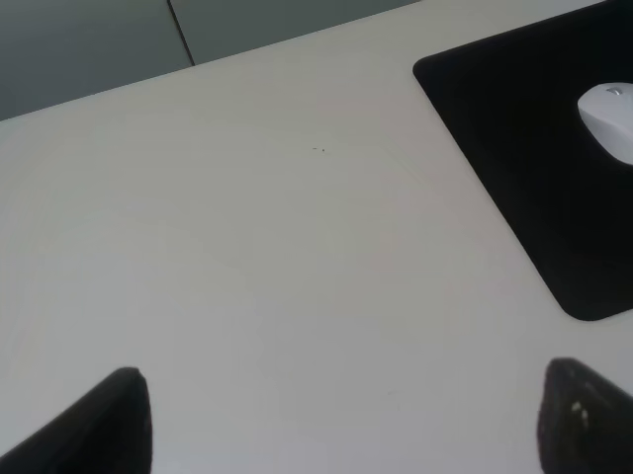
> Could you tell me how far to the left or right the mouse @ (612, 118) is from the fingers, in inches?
Right by 8.8 inches
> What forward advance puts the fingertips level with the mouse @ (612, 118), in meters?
0.362 meters
